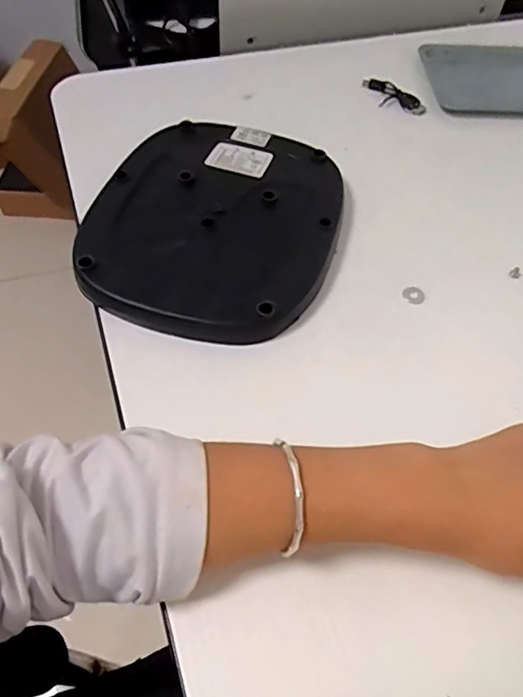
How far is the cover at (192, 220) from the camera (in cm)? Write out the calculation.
Edges: (76, 234), (337, 232)
Physical span ≈ 20.2 cm
Apparent span = √((337 - 76)² + (234 - 232)²) = 261 px
Focal length ≈ 540 px
Depth = focal length · physical span / apparent span = 540 · 20.2 / 261 = 41.8 cm
